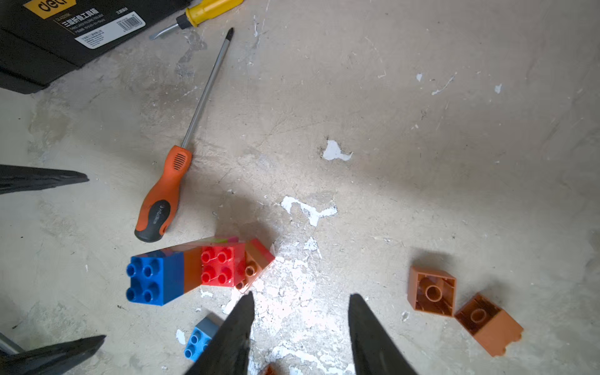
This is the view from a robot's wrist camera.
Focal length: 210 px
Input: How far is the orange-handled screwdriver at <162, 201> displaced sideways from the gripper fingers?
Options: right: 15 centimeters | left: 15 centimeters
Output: left: 15 centimeters
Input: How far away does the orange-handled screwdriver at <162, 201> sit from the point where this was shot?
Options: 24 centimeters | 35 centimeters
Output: 24 centimeters
